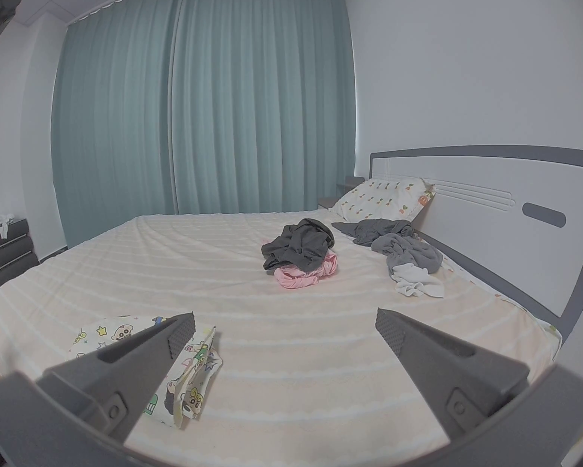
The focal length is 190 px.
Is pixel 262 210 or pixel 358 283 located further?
pixel 262 210

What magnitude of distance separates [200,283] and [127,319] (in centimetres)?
25.0

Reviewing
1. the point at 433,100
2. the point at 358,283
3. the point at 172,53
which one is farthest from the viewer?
the point at 172,53

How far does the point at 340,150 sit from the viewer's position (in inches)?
68.03

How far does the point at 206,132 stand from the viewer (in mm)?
1439

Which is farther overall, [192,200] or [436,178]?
[192,200]

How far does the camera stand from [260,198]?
1.722 m

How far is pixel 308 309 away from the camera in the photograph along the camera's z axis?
0.474 metres

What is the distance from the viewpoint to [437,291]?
48.7 centimetres

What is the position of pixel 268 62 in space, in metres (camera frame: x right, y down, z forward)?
(-0.182, -1.478, 1.317)

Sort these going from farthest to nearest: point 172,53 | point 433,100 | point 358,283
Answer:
point 172,53 → point 433,100 → point 358,283

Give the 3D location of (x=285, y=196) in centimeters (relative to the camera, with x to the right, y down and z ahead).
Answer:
(-5.3, -33.6, 175.1)

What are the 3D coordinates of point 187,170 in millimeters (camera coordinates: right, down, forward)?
(-924, -555, 1521)

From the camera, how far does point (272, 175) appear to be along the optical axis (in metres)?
1.670

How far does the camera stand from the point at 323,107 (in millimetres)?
1554

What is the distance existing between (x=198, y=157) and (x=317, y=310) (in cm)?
160.1

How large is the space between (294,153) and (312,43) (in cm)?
108.9

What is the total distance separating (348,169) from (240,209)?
110.4cm

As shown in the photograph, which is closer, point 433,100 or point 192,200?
point 433,100

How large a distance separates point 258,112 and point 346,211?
3.673 ft

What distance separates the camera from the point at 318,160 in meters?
1.727

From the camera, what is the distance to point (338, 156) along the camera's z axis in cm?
174.7

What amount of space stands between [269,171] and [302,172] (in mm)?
295
